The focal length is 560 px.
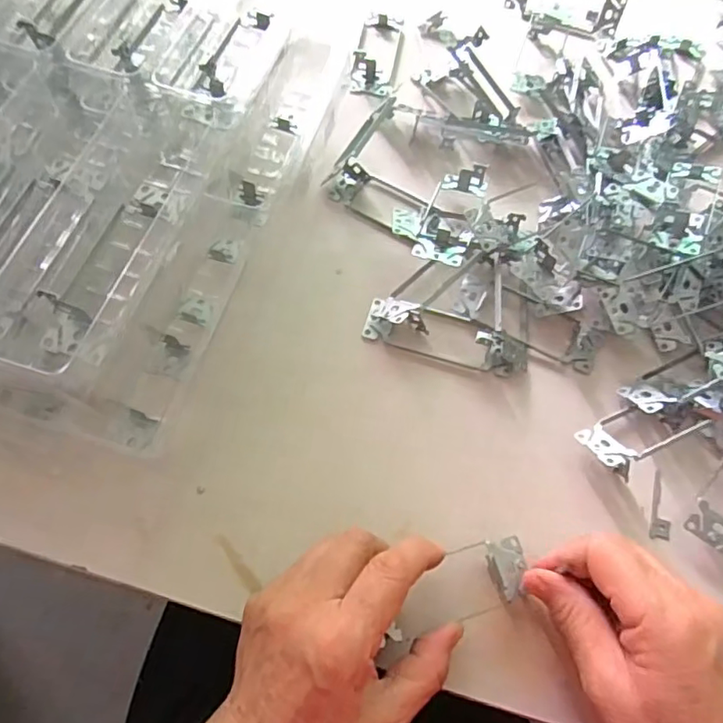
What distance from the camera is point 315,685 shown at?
255 mm

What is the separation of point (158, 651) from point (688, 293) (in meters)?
0.459

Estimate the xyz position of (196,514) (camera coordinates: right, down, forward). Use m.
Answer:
(-0.100, 0.093, 0.344)

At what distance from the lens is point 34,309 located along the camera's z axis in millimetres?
275

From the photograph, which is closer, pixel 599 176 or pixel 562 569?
pixel 562 569

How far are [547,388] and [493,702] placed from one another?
193 millimetres

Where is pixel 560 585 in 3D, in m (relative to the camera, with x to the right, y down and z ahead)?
(0.105, 0.118, 0.296)

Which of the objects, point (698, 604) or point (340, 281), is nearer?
point (698, 604)

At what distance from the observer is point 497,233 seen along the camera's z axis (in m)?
0.390

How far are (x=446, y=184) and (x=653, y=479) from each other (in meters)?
0.250

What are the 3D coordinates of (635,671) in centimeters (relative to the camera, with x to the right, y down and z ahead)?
(12.4, 14.0, 25.4)

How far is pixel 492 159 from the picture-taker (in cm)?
45.8

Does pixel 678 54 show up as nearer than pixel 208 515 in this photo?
No

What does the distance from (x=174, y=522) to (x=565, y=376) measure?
0.272 m

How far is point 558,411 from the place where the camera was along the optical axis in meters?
0.379

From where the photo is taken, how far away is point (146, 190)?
307 mm

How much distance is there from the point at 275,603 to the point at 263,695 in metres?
0.040

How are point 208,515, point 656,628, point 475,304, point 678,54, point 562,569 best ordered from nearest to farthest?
point 656,628, point 562,569, point 208,515, point 475,304, point 678,54

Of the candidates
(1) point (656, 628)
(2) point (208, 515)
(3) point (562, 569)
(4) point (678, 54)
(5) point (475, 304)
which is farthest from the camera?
(4) point (678, 54)

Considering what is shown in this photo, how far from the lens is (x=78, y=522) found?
1.090 feet

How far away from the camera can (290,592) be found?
28.8 centimetres

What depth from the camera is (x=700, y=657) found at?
0.240 metres

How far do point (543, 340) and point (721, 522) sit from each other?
0.154 meters
